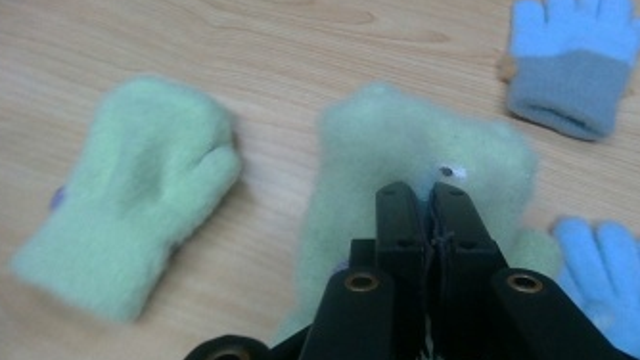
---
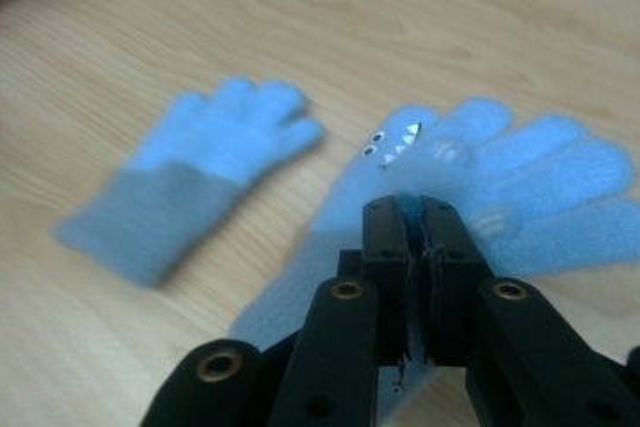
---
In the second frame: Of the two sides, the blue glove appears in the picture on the left.
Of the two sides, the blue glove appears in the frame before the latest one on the right.
